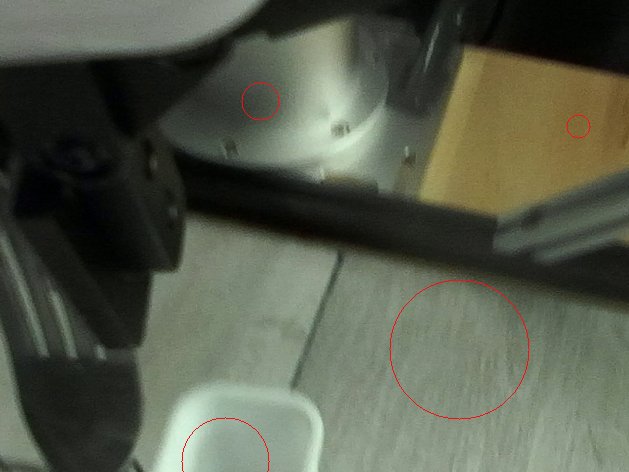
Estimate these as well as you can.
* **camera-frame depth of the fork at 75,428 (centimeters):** 17
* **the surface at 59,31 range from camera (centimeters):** 8
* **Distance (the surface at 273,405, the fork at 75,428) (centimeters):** 11
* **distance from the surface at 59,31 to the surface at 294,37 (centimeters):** 34
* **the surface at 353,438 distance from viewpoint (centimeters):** 38
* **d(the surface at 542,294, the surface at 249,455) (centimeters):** 19
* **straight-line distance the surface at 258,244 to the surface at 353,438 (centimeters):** 11
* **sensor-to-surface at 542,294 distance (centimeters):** 43
